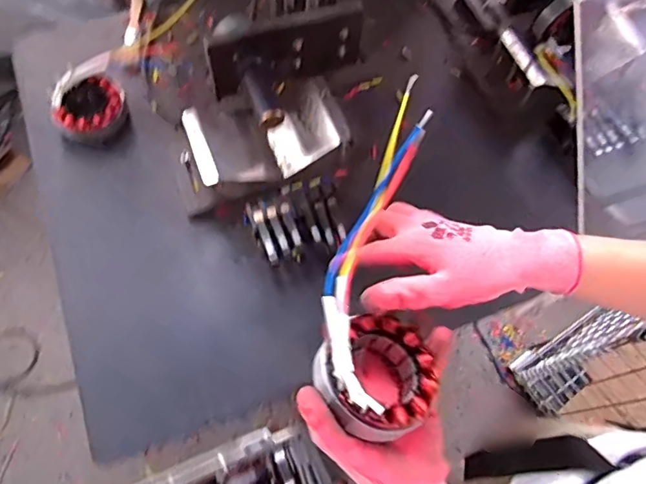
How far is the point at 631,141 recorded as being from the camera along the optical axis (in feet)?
2.190

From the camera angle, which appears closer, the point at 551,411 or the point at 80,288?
the point at 80,288

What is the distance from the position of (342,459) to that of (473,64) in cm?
59.6

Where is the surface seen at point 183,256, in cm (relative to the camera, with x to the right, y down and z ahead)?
(-17.6, 1.8, 65.0)

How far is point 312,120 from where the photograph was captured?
629mm

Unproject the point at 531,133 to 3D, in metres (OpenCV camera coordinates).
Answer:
(0.292, -0.152, 0.718)

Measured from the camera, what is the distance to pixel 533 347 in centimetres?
136.0

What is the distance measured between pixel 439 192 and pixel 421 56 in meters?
0.216

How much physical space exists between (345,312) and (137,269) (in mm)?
356

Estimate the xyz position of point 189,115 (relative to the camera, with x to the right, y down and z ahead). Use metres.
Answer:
(-0.157, -0.148, 0.604)

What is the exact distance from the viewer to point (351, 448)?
1.156 ft

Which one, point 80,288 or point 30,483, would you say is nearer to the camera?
point 80,288

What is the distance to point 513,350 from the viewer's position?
53.63 inches

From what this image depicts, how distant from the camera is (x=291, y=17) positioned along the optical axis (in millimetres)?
606

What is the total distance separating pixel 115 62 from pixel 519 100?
0.552m

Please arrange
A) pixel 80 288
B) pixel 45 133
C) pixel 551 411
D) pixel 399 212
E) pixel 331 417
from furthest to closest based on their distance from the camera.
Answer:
pixel 551 411, pixel 45 133, pixel 80 288, pixel 399 212, pixel 331 417

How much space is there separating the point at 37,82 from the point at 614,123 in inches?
30.39

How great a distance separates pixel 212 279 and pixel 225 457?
230 mm

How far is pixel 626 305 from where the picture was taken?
0.385 metres

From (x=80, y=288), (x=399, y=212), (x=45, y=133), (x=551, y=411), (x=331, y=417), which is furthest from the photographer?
(x=551, y=411)

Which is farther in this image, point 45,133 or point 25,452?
point 25,452

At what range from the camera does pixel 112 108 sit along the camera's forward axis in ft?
2.139

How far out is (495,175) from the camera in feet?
2.261
